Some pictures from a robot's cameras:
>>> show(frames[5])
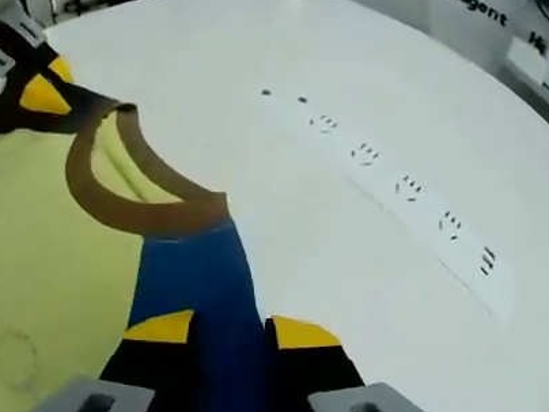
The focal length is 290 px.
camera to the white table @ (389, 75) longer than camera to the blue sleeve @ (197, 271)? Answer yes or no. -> yes
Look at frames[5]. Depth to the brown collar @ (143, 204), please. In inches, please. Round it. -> 6
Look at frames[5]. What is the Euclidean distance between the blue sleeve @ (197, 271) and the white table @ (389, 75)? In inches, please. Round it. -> 13
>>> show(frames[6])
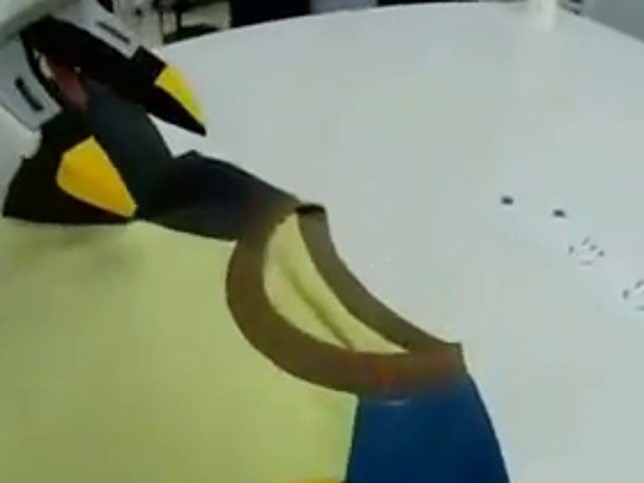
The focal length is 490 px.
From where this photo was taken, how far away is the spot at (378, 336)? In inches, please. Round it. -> 8
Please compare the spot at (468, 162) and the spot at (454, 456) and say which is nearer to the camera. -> spot at (454, 456)
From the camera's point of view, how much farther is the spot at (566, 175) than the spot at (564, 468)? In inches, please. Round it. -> 6
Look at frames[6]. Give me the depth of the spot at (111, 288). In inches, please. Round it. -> 9
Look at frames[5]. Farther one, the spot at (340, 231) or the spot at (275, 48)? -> spot at (275, 48)
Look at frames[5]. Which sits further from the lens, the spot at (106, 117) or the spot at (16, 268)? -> spot at (106, 117)
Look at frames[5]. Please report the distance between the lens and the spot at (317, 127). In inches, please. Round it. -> 9
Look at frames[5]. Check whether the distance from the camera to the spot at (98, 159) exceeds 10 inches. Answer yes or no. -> no
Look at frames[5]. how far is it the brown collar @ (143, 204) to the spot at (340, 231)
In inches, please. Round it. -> 4
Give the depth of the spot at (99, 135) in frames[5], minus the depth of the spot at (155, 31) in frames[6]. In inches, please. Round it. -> -122
